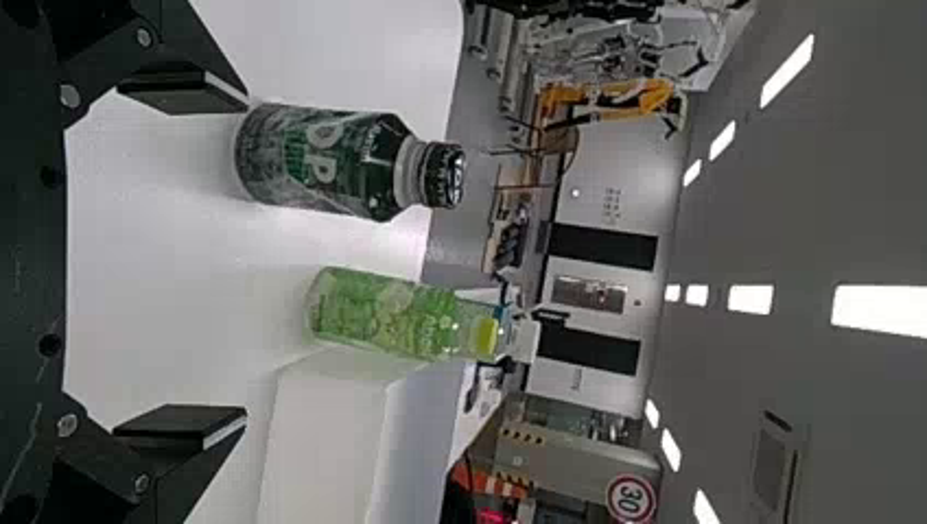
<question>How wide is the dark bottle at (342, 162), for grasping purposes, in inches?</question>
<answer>2.2 in.</answer>
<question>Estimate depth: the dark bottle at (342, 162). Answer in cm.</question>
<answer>25.4 cm.</answer>
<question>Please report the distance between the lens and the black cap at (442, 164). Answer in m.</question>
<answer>0.262 m.</answer>
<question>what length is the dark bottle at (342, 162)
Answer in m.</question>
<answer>0.131 m.</answer>
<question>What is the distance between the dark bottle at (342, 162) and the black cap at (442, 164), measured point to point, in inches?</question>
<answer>2.1 in.</answer>
